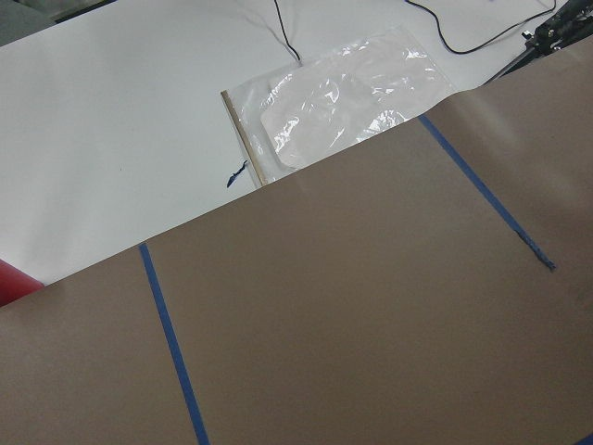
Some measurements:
What distance separates pixel column 199, row 150 from pixel column 552, row 192 (millimetres)?
531mm
camera to pixel column 105, row 197 distance pls
I need it in millimetres.
715mm
distance pixel column 193, row 201 and pixel column 571, row 54
I need it in millimetres.
600mm
how far away is pixel column 552, row 192 from the camera in this shot
I need it in millimetres.
512mm
Is pixel column 571, row 54 more distant from the camera than 400mm?
yes
So how far away from us is pixel column 193, row 201 in this picture (millimetres)?
693mm
Please report the distance between the lens and pixel column 561, row 365. I need it in millimetres.
423mm
What is the direct line distance between pixel column 105, row 197 and pixel column 561, row 365 (millimetres)?
675mm
